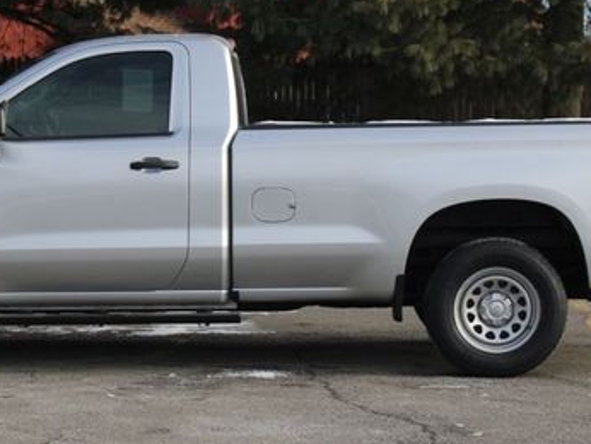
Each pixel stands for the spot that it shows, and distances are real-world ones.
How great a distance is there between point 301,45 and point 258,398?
7901mm

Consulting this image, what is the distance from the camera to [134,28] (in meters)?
21.1

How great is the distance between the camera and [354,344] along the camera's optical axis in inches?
429

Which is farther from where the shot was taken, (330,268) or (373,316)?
(373,316)

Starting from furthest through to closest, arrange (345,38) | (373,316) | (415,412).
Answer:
(345,38) → (373,316) → (415,412)

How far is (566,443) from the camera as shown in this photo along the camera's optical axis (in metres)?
7.22

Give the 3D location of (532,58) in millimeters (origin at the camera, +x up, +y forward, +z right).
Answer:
(1734, 16084, 2512)

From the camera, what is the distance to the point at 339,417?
25.7 feet

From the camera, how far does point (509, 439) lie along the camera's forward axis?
7.30 meters

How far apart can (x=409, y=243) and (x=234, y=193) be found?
1.08m

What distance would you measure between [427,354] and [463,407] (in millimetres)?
2129

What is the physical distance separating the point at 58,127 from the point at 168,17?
11.8m

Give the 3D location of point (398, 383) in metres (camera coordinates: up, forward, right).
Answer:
(-0.96, 8.98, 0.61)

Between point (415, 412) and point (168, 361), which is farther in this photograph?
point (168, 361)

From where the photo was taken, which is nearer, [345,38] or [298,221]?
[298,221]

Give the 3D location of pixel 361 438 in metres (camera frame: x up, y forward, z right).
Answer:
(-1.05, 7.30, 0.32)

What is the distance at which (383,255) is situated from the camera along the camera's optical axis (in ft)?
29.5

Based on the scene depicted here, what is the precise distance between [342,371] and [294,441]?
231 centimetres

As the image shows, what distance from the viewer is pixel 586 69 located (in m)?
16.1

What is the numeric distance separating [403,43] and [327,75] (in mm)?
2913

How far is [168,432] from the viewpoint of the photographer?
7404 mm

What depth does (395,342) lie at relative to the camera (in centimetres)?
1097

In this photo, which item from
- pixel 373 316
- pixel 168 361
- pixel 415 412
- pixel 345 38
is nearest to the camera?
pixel 415 412
